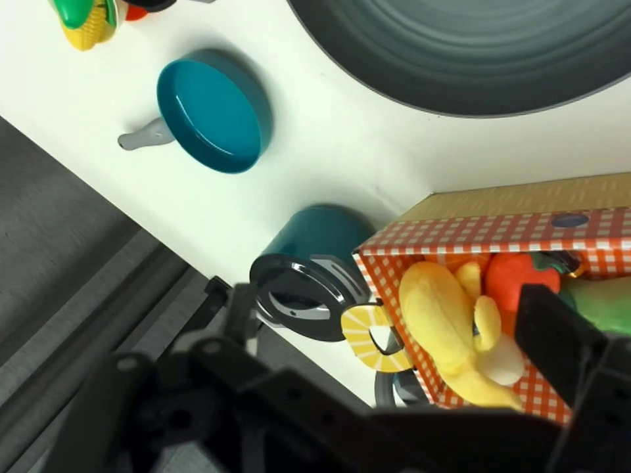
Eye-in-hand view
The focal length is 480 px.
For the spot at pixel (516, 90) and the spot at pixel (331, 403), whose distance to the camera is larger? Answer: The spot at pixel (516, 90).
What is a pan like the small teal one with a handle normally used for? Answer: It is normally used for cooking food on a stove.
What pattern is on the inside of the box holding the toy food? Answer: It has a red and white checked pattern.
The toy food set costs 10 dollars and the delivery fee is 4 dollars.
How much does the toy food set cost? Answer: The toy food set costs 10 dollars.
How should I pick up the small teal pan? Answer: Hold it by its grey handle.
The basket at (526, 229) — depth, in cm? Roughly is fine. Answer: 29 centimetres.
